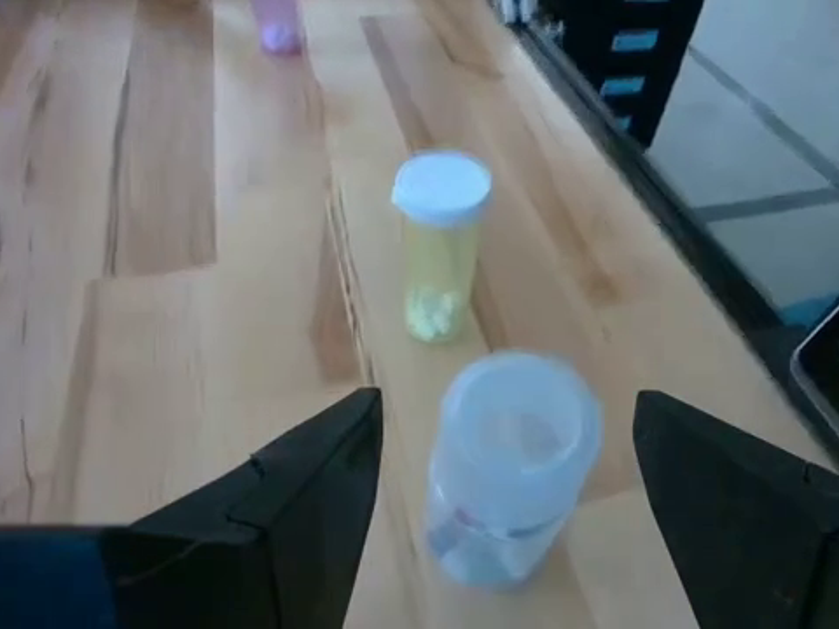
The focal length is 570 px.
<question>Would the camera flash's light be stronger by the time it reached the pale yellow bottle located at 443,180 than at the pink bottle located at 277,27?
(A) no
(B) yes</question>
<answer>B</answer>
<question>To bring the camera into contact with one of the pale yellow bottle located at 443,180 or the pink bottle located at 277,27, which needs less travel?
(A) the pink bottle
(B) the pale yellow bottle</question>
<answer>B</answer>
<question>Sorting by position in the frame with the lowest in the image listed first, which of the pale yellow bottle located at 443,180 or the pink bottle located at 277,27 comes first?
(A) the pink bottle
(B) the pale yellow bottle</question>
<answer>B</answer>
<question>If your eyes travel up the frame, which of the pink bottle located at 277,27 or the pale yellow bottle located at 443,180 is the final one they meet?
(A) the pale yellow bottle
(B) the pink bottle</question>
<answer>B</answer>
